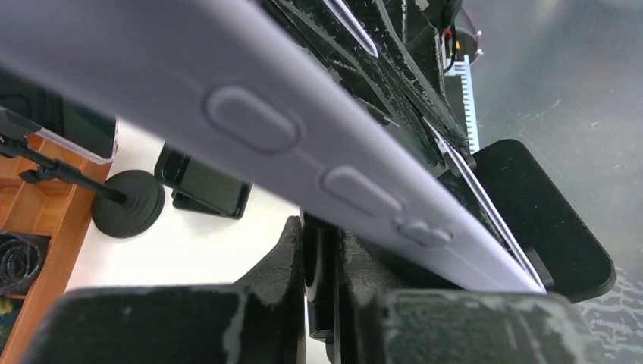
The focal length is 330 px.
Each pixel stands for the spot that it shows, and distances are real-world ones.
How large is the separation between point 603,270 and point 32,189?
2.208 feet

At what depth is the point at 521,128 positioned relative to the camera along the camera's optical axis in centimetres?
51.5

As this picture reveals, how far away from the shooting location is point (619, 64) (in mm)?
550

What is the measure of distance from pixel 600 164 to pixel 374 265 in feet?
1.824

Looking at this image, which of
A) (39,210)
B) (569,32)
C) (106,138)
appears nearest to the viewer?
(106,138)

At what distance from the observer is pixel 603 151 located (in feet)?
1.605

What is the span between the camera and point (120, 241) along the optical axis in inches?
19.37

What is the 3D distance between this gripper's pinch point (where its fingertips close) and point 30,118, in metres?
0.294

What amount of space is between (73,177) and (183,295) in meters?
0.473

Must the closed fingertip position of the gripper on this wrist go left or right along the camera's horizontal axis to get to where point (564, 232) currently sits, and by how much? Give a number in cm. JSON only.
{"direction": "right", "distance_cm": 8.6}

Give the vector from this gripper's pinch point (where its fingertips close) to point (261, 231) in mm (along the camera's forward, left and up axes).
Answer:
(332, 93, -53)

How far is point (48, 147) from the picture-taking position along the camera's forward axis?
526mm

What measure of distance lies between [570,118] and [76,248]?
78.8 cm

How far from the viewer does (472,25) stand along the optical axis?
2.011 feet

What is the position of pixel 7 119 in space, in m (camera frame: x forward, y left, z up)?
(0.263, 0.258, 0.051)

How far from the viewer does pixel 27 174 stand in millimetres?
371

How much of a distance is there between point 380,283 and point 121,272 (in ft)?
1.685

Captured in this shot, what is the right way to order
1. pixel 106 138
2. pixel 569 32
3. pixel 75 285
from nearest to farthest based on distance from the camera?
pixel 106 138
pixel 75 285
pixel 569 32

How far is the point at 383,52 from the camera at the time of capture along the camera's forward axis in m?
0.106

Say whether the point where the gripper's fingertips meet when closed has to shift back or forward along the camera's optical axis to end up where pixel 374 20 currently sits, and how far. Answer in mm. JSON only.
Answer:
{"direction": "back", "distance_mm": 42}

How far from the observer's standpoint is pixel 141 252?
1.584 feet

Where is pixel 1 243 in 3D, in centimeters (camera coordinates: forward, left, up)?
(44.3, 44.3, -8.2)

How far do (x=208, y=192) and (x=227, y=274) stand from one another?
12.2 cm

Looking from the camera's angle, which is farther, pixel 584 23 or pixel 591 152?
pixel 584 23

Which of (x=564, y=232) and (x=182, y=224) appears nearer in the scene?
(x=564, y=232)

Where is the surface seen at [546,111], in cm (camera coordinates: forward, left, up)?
(52.5, -35.5, 11.6)

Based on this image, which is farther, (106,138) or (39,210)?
(39,210)
